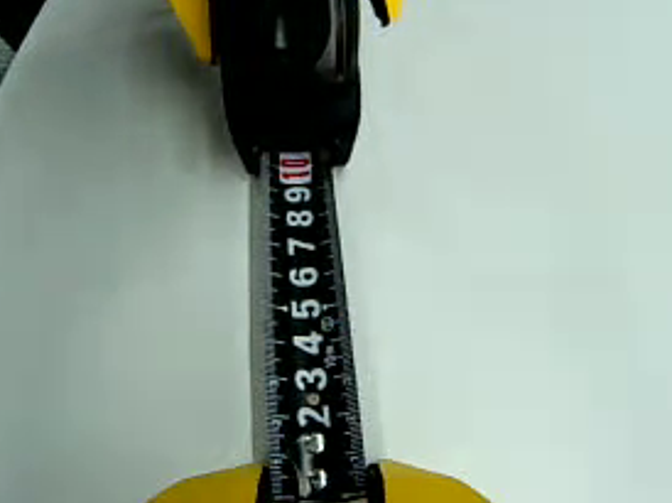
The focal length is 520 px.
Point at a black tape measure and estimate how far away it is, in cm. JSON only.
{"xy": [317, 462], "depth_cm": 11.4}
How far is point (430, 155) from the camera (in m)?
0.179
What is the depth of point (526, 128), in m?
0.186
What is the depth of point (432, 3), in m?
0.232
